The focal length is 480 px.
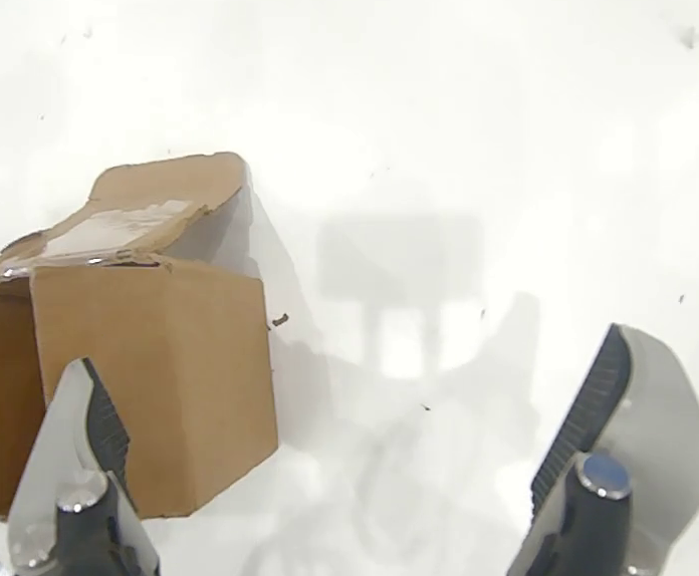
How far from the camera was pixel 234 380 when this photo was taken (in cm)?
18.6

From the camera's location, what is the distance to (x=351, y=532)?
210 mm

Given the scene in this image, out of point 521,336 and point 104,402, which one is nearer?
point 104,402

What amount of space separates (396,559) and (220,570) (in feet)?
0.281

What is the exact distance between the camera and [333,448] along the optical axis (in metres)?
0.214

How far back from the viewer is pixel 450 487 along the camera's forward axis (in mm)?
205

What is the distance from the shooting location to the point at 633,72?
0.208m

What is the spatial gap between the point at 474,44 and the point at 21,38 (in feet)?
0.786

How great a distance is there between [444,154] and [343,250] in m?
0.060

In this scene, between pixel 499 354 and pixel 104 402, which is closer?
pixel 104 402

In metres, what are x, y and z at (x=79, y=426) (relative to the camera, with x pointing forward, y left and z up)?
(0.089, 0.052, -0.027)

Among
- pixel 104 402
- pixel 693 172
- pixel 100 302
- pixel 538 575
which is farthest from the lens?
pixel 693 172

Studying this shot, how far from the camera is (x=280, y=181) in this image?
0.227 meters

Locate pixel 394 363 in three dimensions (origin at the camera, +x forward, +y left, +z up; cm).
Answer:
(21.3, -2.2, -3.2)

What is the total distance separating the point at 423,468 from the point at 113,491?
0.155 metres

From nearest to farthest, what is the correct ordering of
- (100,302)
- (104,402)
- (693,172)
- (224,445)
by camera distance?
(104,402), (100,302), (224,445), (693,172)

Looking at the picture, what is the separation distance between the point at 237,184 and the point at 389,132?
72 millimetres

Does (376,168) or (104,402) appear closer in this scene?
(104,402)

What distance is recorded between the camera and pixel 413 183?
21.8 centimetres

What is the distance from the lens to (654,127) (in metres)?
0.205

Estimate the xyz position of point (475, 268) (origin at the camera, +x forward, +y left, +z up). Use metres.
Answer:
(0.211, -0.056, 0.009)

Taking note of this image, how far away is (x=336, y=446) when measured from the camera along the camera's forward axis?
0.214 meters

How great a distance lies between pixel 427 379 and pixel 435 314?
0.094ft
